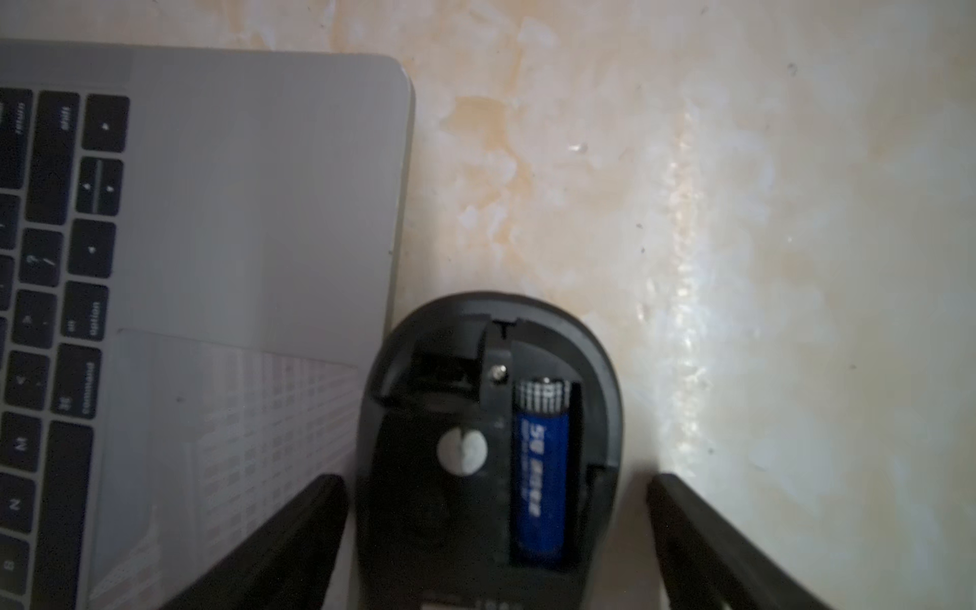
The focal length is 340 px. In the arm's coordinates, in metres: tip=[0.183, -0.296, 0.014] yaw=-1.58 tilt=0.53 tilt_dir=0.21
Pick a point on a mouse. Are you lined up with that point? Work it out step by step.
Mouse: pixel (486, 448)
Spot straight below the gripper: (492, 494)
Gap right in the picture ≈ 0.002 m
Gap up in the picture ≈ 0.020 m
Picture right, in the arm's axes = (cos(yaw), sin(yaw)) = (cos(-1.58), sin(-1.58)) = (-0.009, -1.000)
Picture up, in the arm's axes = (-sin(yaw), cos(yaw)) = (1.000, -0.009)
Move = gap right * picture right + gap up * picture up = 0.002 * (-0.009, -1.000) + 0.020 * (1.000, -0.009) = (0.020, -0.002) m
Target = tip + move = (0.183, -0.296) + (0.020, -0.002) = (0.203, -0.298) m
Length of the move = sqrt(0.020^2 + (-0.002)^2) = 0.02010 m
Lined up (within 0.02 m)? 0.02010 >= 0.02, so no
